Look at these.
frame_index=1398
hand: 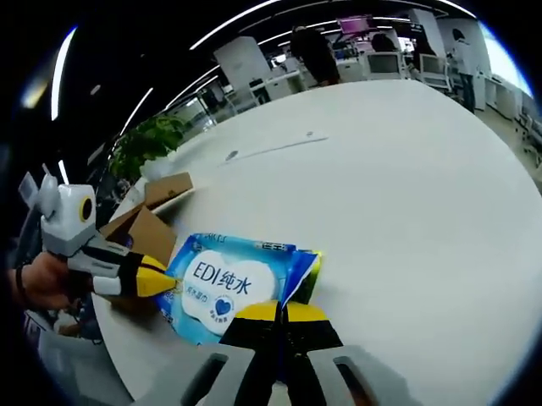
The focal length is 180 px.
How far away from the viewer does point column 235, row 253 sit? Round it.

~16 centimeters.

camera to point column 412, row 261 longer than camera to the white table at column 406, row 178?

No.

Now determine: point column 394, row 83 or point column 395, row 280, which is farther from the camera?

Point column 394, row 83.

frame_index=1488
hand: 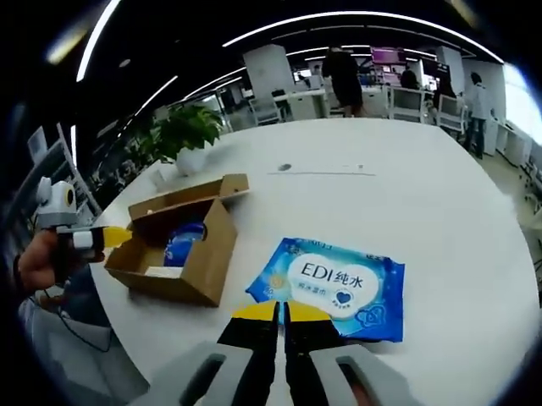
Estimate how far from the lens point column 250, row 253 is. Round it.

~30 centimeters.

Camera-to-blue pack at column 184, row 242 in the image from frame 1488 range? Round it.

~27 centimeters.

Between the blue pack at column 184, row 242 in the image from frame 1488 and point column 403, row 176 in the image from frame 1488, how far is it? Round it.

~49 centimeters.

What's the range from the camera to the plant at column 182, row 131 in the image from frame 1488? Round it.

~56 centimeters.

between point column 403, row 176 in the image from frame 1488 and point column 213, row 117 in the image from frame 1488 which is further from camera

Point column 213, row 117 in the image from frame 1488.

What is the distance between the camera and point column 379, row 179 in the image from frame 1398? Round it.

~20 centimeters.

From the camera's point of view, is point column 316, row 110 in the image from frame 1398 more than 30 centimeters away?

Yes.

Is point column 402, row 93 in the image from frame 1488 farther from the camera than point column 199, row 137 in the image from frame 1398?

Yes.

